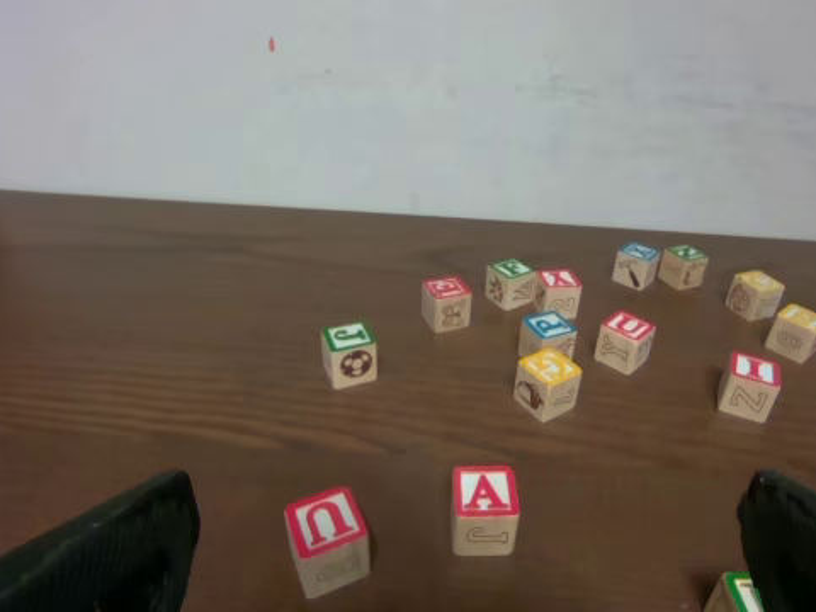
Estimate the sideways and vertical offset of the block seen at (327, 526) from the gripper's line of sight. Answer in centimetres. Answer in a sentence.
=> The offset is 6.0 centimeters to the left and 12.1 centimeters down.
How far forward of the tool tip is the block seen at (327, 526), along the tool axis in centimetres? Tell me briefly.
=> 10.4 centimeters or so.
Hey, is the blue-lettered cube seen at (549, 332) within 10 centimeters of your fingertips right now?
=> no
